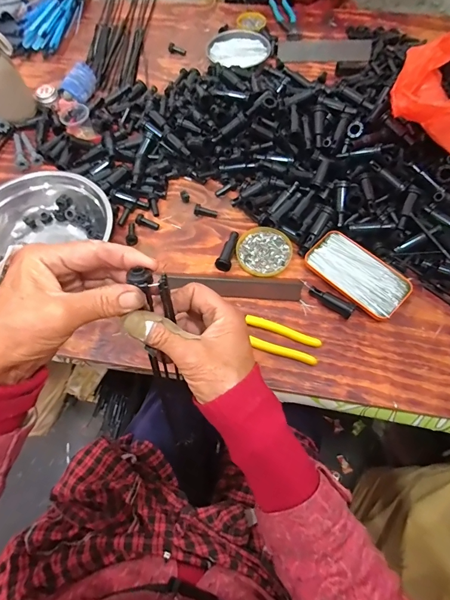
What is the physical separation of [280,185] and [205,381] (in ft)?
1.341

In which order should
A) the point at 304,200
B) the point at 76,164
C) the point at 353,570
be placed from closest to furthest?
the point at 353,570 < the point at 304,200 < the point at 76,164

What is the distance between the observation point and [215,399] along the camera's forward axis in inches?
10.17

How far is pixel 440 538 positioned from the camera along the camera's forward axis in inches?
25.12

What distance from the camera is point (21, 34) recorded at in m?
0.777

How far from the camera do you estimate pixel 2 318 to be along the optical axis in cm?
23.5

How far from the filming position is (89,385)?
110.4 centimetres

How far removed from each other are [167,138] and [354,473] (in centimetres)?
107.8

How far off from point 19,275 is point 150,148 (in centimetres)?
46.6

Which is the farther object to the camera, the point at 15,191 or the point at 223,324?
the point at 15,191

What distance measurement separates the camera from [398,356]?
1.546 feet

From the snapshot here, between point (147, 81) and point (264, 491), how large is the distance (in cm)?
79.7

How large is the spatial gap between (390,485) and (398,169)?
762 mm

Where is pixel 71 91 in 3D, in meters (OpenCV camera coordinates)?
(-0.300, -0.409, 0.690)

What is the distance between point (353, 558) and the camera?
26.6cm

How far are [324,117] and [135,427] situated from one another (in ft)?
1.945

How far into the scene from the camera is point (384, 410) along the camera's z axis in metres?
0.460

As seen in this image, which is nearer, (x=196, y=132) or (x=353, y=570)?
(x=353, y=570)

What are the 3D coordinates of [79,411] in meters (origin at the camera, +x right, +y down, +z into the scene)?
(-0.488, 0.372, 1.177)

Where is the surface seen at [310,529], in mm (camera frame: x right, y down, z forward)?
(65, 173, 265)

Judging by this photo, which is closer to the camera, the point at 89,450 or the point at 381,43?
the point at 89,450

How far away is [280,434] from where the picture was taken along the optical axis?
0.270 metres

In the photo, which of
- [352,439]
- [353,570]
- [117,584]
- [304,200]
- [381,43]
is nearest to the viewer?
[353,570]
